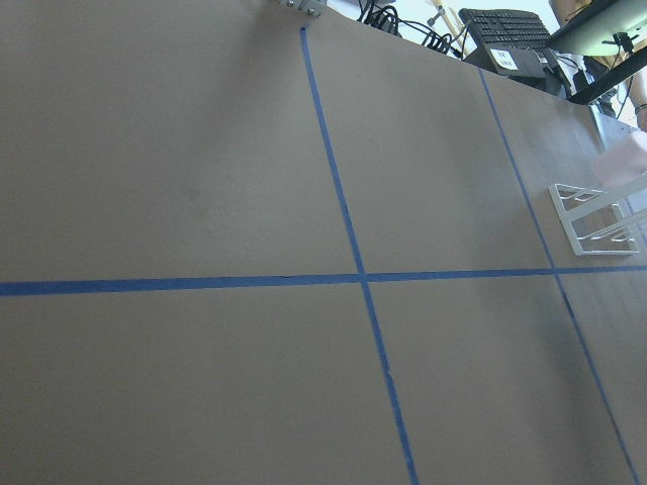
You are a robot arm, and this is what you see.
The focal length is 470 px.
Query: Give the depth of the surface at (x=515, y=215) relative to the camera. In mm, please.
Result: 738 mm
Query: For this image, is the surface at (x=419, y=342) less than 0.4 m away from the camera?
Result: no
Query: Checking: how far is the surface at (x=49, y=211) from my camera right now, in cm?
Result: 36.2 cm
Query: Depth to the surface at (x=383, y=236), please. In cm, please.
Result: 55.6 cm
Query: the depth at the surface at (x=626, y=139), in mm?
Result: 755 mm
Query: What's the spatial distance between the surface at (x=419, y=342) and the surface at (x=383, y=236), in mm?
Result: 127 mm
